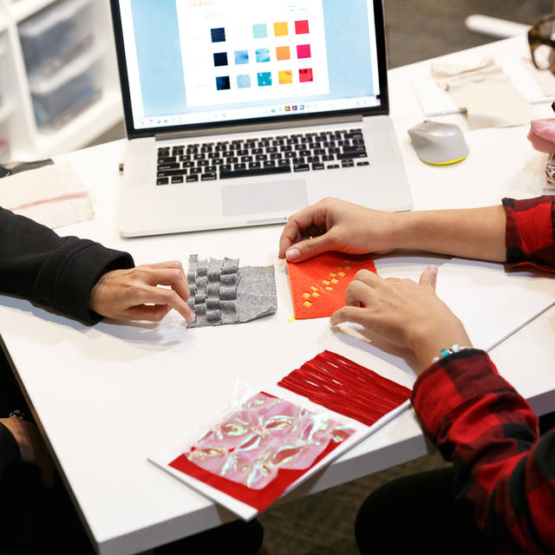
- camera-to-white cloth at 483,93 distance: 1.56 metres
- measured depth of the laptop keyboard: 1.41 metres
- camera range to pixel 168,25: 1.38 metres
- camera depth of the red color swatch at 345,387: 1.09 metres
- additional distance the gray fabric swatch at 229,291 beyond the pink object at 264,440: 0.17 metres
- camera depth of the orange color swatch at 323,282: 1.23 metres
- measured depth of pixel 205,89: 1.41 metres
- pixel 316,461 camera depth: 1.01 metres
